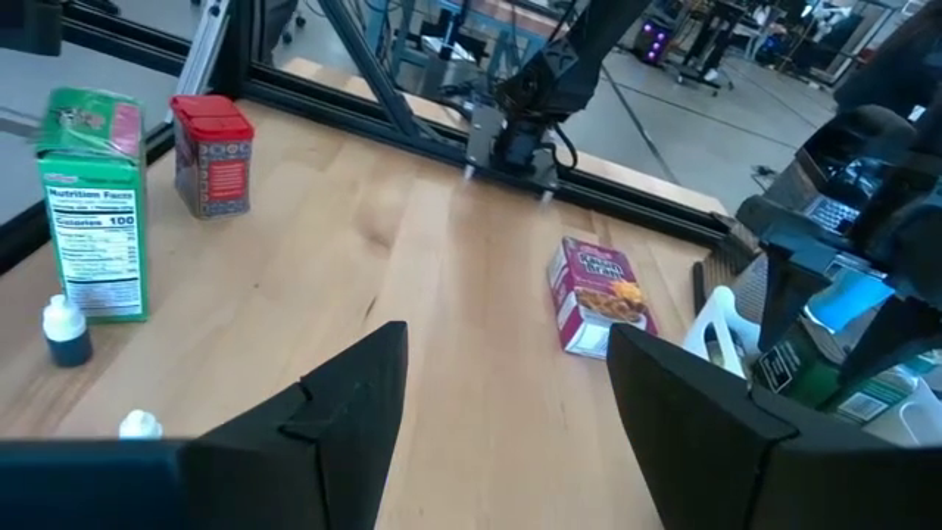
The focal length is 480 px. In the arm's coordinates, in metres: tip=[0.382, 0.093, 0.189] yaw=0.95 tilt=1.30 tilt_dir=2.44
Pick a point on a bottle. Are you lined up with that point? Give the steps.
Bottle: at (64, 318)
Going straight down, the gripper lands: below the picture
Offset right in the picture ≈ -0.194 m
Offset up in the picture ≈ 0.111 m
Picture right, in the arm's axes = (cos(yaw), sin(yaw)) = (cos(0.95), sin(0.95)) = (0.582, 0.813)
Picture up, in the arm's axes = (-sin(yaw), cos(yaw)) = (-0.813, 0.582)
Move = offset right × picture right + offset up × picture up = -0.194 × (0.582, 0.813) + 0.111 × (-0.813, 0.582) = (-0.203, -0.093) m
New position = tip + move = (0.382, 0.093) + (-0.203, -0.093) = (0.179, 0.000) m
Distance to move = √((-0.203)² + (-0.093)²) = 0.223 m
Lined up (within 0.02 m)? 0.223 ≥ 0.02, so no
